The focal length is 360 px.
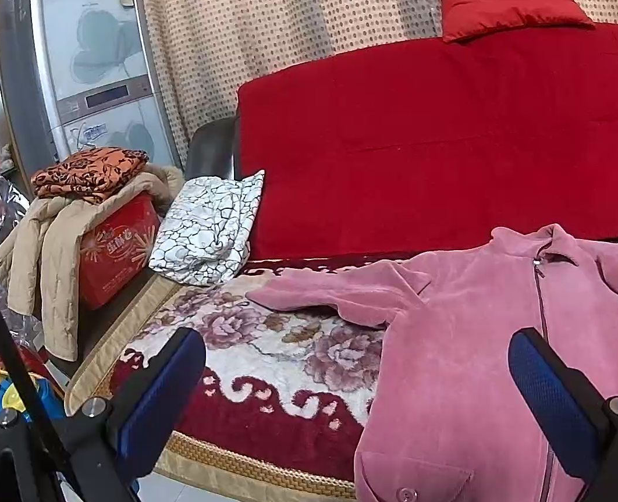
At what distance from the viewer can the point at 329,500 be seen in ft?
1.18

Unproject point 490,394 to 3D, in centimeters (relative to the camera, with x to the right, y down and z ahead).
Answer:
(19.7, 16.5, 33.9)

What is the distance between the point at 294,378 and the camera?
1.542 feet

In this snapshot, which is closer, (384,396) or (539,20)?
(384,396)

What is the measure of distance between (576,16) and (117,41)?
1453 mm

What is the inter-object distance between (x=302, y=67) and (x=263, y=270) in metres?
0.57

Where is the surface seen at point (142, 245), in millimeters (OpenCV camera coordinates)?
(-420, -9, 830)

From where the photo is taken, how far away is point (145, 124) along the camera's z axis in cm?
119.0

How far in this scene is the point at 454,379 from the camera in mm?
374

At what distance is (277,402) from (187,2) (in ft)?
4.35

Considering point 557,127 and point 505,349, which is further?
point 557,127

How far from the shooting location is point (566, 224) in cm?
57.2

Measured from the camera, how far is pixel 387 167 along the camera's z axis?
771mm

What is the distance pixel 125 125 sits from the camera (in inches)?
43.94

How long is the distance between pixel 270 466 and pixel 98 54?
1.31m

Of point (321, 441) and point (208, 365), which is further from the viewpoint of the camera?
point (208, 365)

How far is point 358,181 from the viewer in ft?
2.62

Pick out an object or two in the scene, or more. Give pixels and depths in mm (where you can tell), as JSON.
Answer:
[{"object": "red box", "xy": [118, 246], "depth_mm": 758}, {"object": "fridge", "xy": [83, 54], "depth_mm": 912}, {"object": "beige coat", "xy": [42, 258]}, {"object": "white patterned cloth", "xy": [211, 229], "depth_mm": 830}, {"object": "orange folded cloth", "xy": [89, 171], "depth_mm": 686}]
